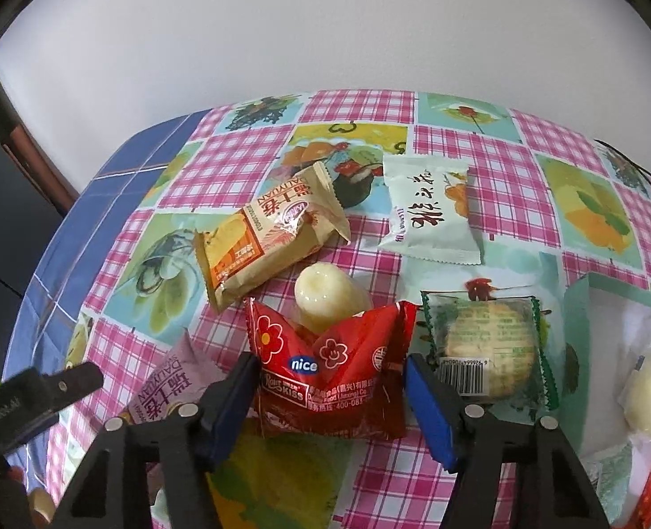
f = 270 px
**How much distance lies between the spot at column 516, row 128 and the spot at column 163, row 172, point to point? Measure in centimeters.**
41.6 cm

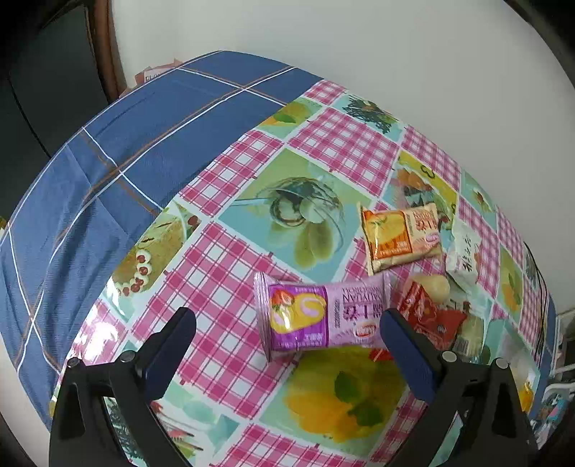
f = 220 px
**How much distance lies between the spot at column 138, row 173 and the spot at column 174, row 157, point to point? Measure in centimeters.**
4.5 cm

